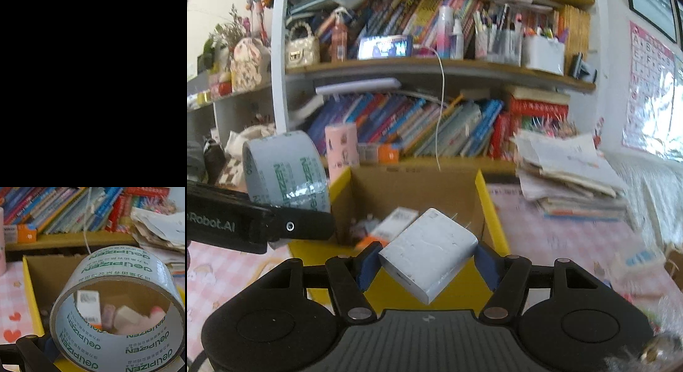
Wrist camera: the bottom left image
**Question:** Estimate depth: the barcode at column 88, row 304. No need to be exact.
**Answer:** About 36 centimetres

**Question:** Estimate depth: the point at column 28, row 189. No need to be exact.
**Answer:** About 55 centimetres

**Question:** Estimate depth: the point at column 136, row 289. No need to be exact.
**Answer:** About 45 centimetres

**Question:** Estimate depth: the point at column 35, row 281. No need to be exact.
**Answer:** About 38 centimetres

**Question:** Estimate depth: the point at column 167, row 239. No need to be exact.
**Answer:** About 52 centimetres

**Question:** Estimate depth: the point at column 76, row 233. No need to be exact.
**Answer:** About 69 centimetres

